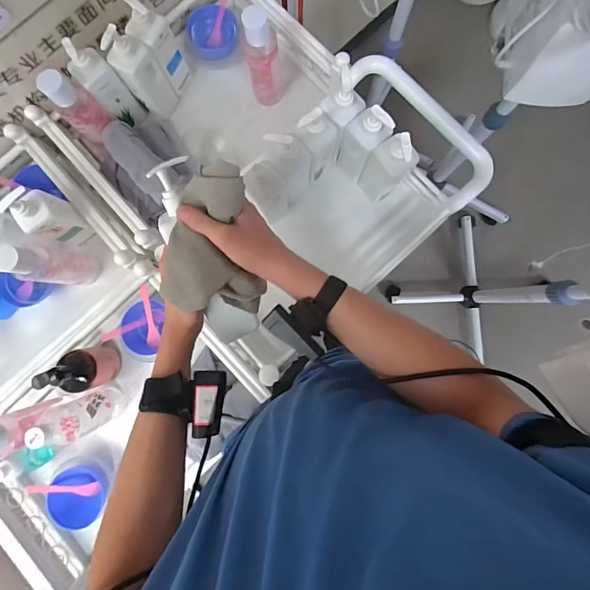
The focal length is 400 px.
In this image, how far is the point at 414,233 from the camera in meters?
0.745

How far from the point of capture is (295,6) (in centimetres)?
94.1

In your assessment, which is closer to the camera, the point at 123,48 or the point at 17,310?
the point at 123,48

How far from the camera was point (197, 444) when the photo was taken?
0.719 metres

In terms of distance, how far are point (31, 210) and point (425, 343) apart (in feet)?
2.004

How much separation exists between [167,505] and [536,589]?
1.069 ft

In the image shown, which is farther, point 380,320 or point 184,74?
point 184,74

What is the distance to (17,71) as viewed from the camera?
1.944 feet

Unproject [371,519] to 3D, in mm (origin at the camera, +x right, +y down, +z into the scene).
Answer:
(45, 131, 252)

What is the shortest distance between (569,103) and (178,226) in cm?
68.8

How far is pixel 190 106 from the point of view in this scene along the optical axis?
2.620 feet

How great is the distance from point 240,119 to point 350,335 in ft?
1.823

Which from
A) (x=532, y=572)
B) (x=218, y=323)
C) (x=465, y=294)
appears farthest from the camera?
(x=465, y=294)

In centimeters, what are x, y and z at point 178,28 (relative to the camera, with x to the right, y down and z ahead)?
(-23.5, -54.1, 74.0)

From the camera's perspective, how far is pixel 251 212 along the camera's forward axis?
1.441ft

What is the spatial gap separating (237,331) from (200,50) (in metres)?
0.598

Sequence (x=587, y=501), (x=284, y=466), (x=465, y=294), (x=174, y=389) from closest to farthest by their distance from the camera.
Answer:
(x=587, y=501)
(x=284, y=466)
(x=174, y=389)
(x=465, y=294)

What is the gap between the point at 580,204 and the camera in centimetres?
142.9

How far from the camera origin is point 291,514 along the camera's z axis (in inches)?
10.67

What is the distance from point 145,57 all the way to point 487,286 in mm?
1309

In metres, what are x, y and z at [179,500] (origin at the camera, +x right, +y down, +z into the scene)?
(-0.119, 0.206, 0.424)

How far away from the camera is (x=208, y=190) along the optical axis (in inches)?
15.89
